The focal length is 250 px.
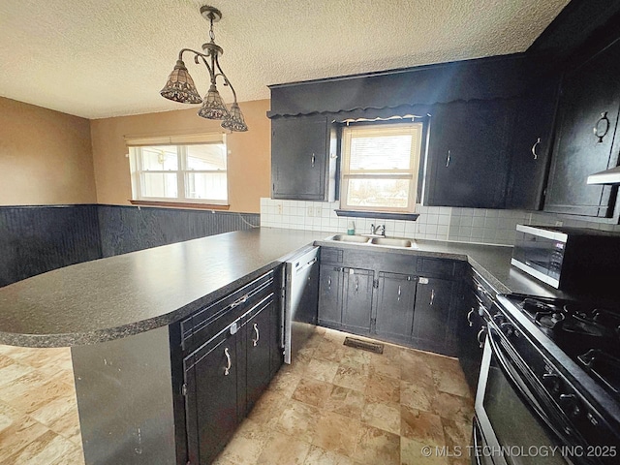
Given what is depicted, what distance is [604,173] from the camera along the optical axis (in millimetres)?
1034

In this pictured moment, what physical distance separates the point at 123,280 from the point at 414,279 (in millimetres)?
1998

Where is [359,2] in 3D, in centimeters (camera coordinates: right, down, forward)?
(29, -134, 146)

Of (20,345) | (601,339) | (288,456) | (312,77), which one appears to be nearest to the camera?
(20,345)

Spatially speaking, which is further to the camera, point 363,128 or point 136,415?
point 363,128

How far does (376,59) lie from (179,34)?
1487 millimetres

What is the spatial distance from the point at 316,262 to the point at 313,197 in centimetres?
68

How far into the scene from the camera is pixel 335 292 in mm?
2396

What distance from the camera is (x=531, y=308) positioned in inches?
41.4

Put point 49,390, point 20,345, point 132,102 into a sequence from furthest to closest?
point 132,102, point 49,390, point 20,345

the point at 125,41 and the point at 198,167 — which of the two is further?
the point at 198,167

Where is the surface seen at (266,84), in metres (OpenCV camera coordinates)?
(-0.44, -1.51, 2.57)

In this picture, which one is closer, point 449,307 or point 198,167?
point 449,307

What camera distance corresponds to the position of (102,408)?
103 cm

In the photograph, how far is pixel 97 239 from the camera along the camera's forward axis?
4082mm

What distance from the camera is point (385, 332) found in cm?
229

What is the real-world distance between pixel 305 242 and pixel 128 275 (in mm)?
1293

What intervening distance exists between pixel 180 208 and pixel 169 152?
0.83 metres

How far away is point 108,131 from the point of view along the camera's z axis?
149 inches

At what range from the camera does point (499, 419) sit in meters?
1.00

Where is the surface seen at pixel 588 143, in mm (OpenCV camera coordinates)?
(1600, -509, 1446)

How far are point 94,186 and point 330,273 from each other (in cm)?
408

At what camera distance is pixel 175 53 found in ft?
6.69
